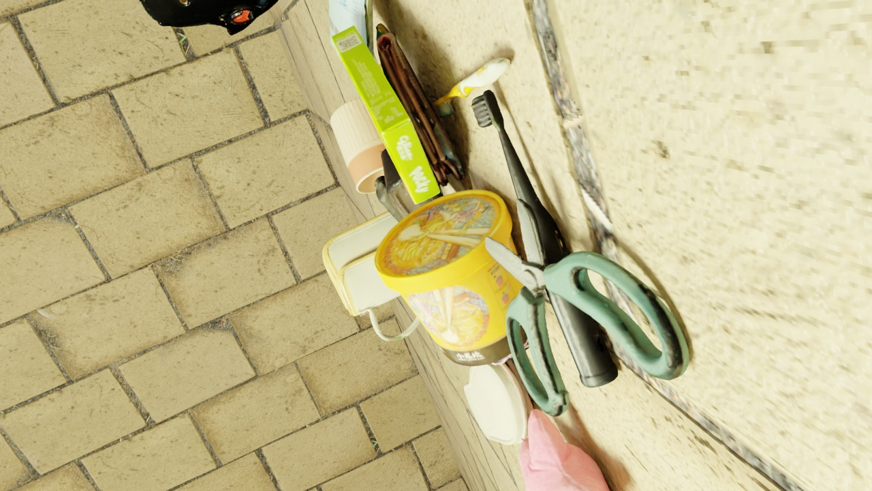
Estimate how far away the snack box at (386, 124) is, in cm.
53.9
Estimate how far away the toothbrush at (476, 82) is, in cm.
46.3
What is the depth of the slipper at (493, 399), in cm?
78.6
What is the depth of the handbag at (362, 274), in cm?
91.6
